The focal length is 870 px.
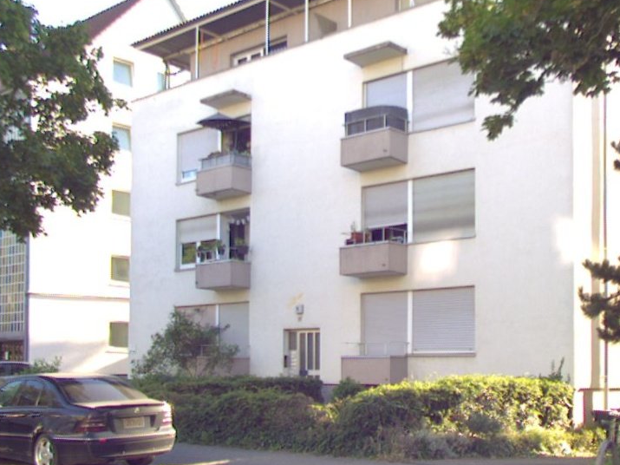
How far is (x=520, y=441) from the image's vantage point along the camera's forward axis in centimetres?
1560

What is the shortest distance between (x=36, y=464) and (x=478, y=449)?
7.32 m

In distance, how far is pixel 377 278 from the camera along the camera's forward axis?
901 inches

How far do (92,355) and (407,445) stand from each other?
80.3 feet

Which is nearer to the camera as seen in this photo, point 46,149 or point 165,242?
point 46,149

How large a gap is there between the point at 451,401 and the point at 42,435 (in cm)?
713

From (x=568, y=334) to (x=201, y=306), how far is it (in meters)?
12.6

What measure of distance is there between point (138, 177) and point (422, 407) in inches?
724

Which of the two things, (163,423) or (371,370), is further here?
(371,370)

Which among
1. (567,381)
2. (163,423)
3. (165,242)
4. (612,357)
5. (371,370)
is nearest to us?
(163,423)

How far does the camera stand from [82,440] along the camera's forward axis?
11283 millimetres

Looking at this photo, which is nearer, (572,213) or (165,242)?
(572,213)

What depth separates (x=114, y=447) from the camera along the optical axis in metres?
11.4

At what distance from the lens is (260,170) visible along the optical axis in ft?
86.5

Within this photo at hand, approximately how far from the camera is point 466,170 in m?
21.6

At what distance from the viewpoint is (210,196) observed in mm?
27184

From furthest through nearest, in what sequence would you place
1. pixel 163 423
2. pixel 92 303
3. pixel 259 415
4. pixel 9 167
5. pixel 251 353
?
pixel 92 303 → pixel 251 353 → pixel 259 415 → pixel 9 167 → pixel 163 423

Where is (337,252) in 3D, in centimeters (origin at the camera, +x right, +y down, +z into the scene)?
(77, 53, 2393)

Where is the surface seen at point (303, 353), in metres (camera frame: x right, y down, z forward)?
(-0.21, 3.39, 24.80)

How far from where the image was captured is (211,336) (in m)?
26.9

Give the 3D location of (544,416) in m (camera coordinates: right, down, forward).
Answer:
(5.08, 3.87, 18.38)

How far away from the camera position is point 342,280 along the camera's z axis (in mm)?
23706

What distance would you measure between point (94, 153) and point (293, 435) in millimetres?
6136
